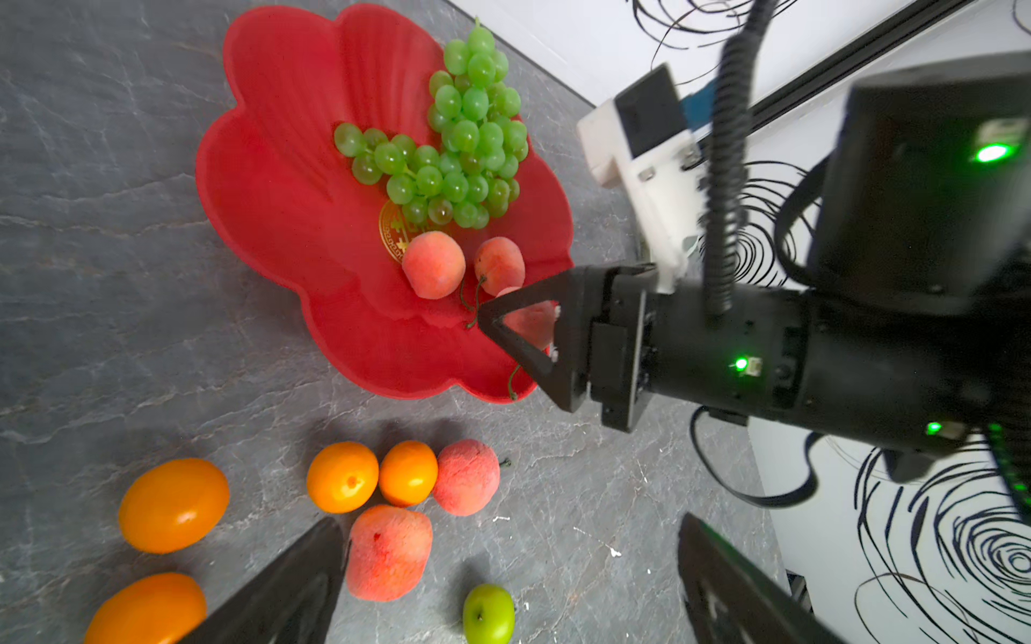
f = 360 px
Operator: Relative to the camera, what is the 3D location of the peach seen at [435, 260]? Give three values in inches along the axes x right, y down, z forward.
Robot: [-1.9, -1.5, 9.0]
